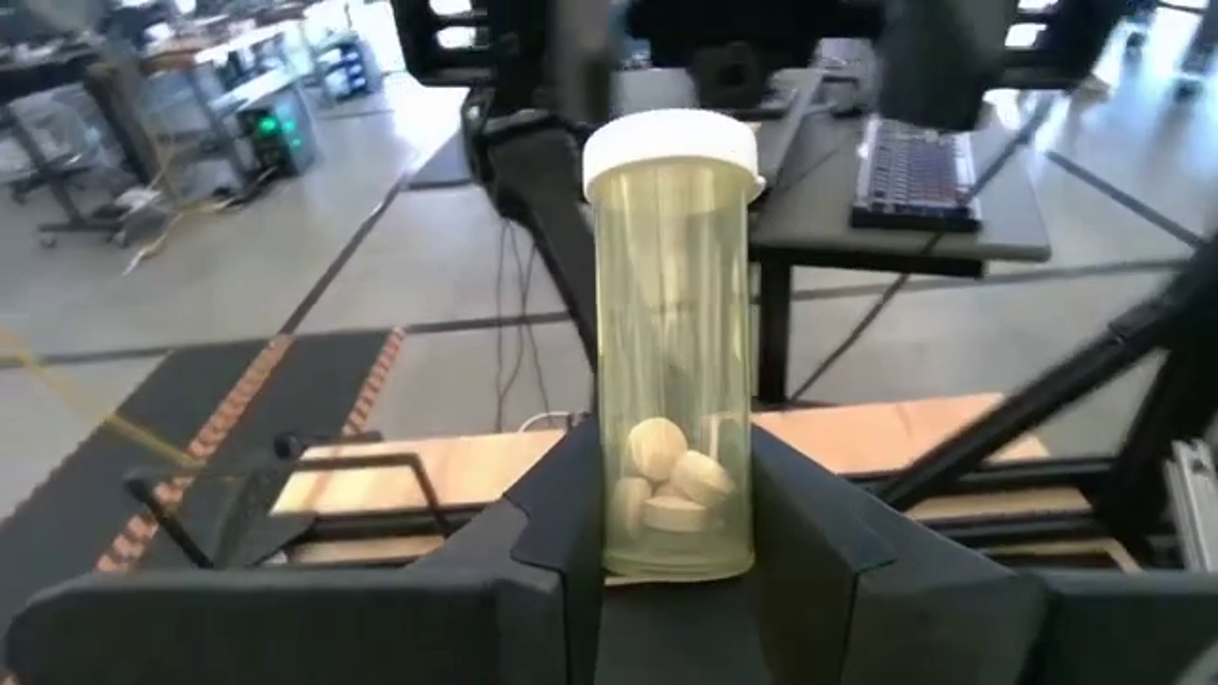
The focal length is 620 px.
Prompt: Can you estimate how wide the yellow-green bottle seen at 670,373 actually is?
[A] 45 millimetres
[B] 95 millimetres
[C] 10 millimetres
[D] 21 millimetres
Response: [D] 21 millimetres

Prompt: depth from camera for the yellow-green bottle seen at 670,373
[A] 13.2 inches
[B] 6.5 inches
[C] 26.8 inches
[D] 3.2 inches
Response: [D] 3.2 inches

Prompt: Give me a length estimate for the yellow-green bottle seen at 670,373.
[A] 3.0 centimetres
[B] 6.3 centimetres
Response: [B] 6.3 centimetres

